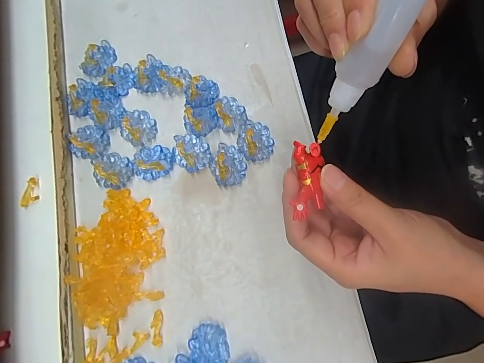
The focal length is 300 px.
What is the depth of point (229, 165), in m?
0.256
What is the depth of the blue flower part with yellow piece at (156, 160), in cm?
25.9
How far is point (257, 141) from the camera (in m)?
0.261
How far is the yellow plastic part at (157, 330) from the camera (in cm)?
22.9
